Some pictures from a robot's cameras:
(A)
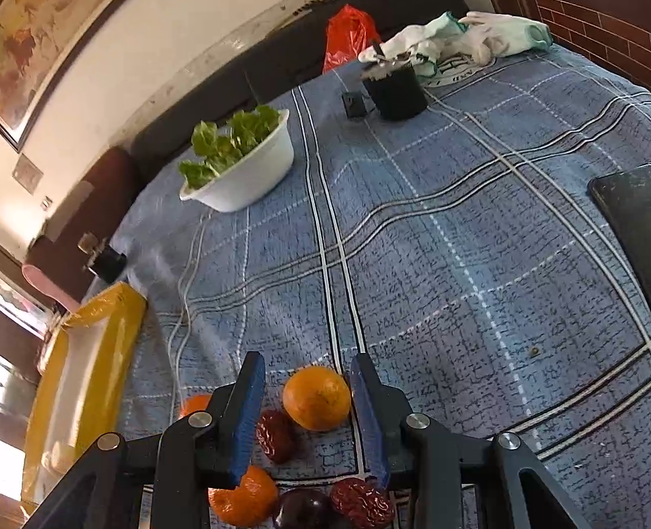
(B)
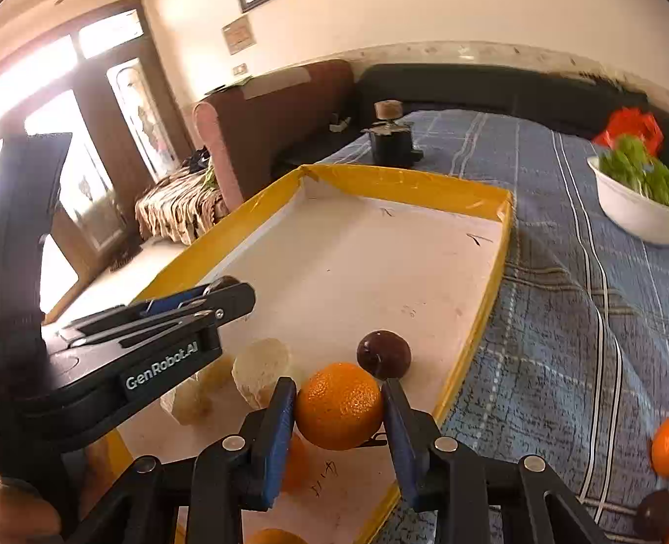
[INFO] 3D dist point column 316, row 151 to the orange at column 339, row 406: 1324 mm
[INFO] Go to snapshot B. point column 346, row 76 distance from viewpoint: 1519 mm
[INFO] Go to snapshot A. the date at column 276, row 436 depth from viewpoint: 142 mm
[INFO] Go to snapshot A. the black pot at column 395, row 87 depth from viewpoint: 268 mm
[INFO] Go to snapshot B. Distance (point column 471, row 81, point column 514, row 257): 1363 mm
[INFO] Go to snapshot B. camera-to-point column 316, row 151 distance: 1280 mm
